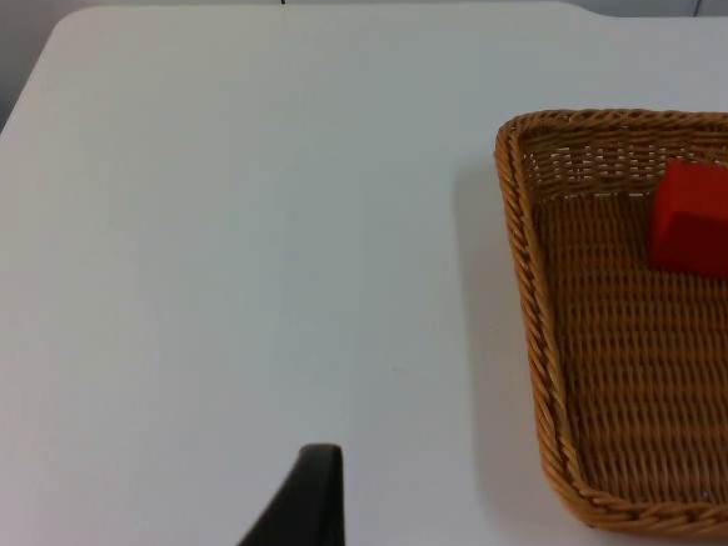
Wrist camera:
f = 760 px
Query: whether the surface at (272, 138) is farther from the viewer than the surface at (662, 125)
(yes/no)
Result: Yes
